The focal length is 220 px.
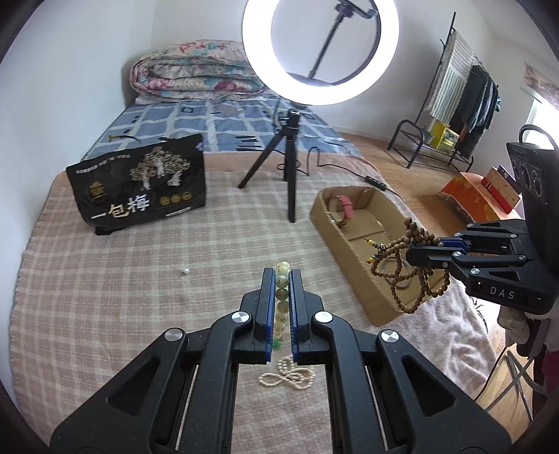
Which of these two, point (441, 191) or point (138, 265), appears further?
point (441, 191)

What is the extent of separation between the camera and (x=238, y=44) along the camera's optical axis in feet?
2.52

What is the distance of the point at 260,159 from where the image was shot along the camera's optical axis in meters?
0.41

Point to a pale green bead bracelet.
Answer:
(281, 279)

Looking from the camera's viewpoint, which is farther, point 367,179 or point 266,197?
point 367,179

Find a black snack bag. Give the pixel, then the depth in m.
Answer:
(139, 188), 0.291 m

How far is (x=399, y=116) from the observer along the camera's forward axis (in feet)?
5.99

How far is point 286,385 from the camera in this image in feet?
0.68

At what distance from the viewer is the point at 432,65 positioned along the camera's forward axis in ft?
4.51

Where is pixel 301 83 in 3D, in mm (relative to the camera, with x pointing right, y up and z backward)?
(32, 199, -267)

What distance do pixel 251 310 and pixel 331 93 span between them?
0.33m

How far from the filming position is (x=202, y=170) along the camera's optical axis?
1.096 feet

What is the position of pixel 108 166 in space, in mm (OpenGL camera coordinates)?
(-252, 79, -235)

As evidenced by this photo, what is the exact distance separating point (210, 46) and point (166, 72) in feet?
0.78

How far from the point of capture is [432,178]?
1674 mm

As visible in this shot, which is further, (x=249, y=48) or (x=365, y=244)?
(x=365, y=244)

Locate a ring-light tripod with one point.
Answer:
[290,167]

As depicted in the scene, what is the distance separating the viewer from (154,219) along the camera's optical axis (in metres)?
0.33

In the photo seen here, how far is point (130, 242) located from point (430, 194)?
185.9 cm

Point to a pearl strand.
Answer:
(286, 375)

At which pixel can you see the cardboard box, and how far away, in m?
[335, 237], 0.339 m

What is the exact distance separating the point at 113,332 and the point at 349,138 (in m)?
2.00
